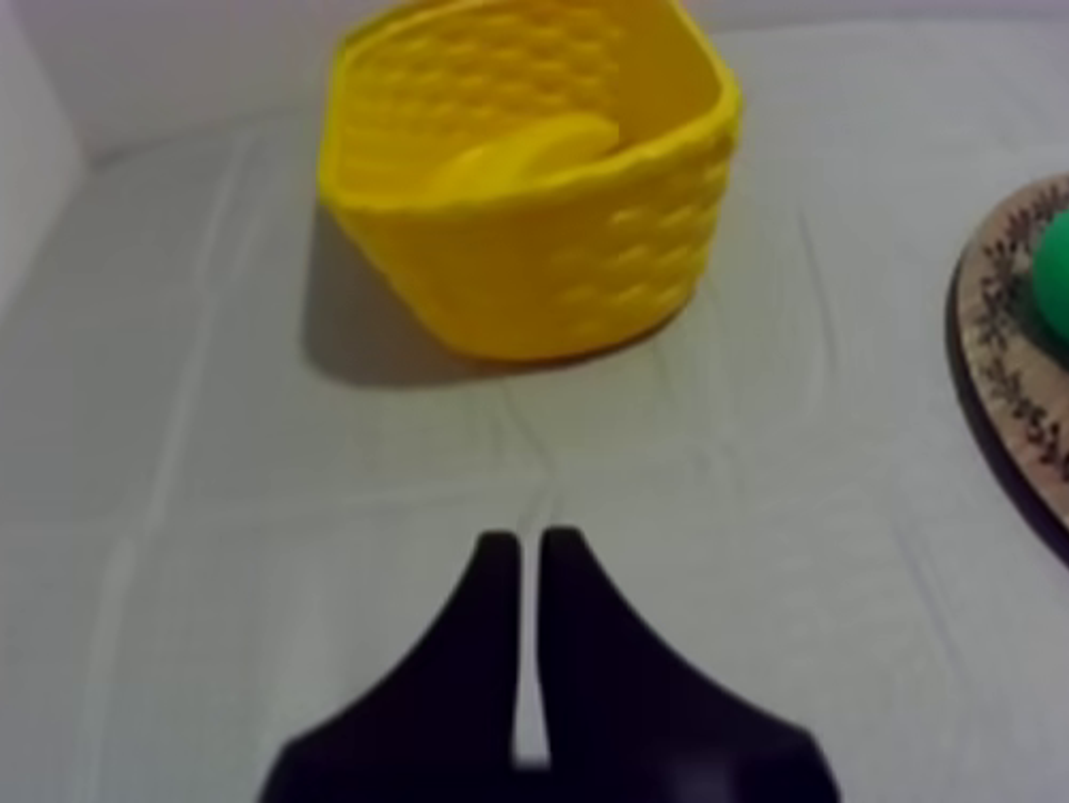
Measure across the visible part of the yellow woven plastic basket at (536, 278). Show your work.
Real size ≈ 18.0 cm
Edges: (318, 181), (728, 181)
Size in the image = 728 − 318 = 410 px
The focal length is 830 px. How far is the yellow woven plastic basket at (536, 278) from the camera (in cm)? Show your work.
Depth = focal length × real size / size in the image = 830 × 18.0 / 410 = 36.4 cm
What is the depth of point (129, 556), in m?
0.370
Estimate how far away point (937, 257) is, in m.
0.403
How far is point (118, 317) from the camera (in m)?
0.516
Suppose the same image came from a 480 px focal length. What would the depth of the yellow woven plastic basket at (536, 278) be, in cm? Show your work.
Depth = focal length × real size / size in the image = 480 × 18.0 / 410 = 21.1 cm
